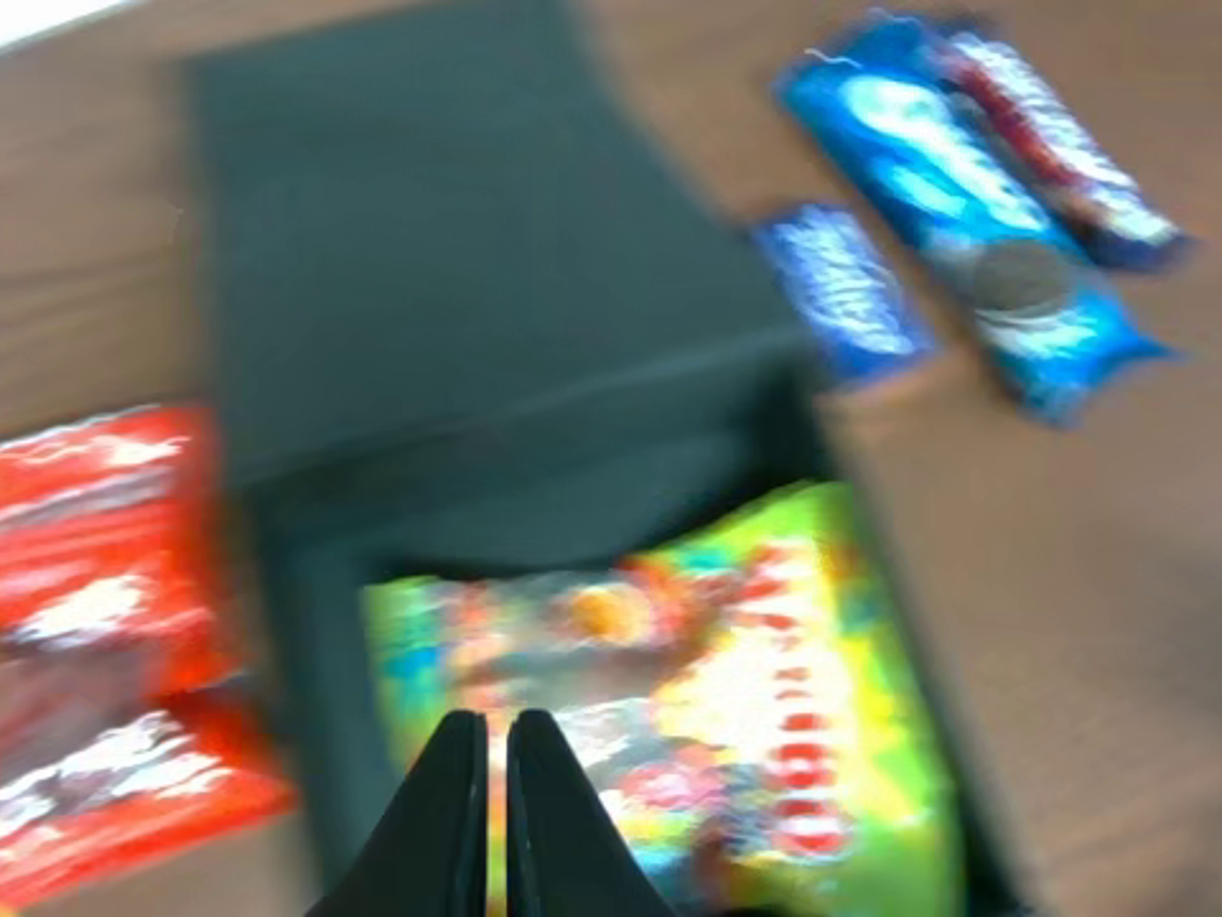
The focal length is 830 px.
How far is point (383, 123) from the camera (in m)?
0.38
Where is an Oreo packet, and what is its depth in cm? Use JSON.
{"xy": [838, 284], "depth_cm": 33.6}
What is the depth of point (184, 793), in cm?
27.3
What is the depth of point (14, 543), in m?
0.30
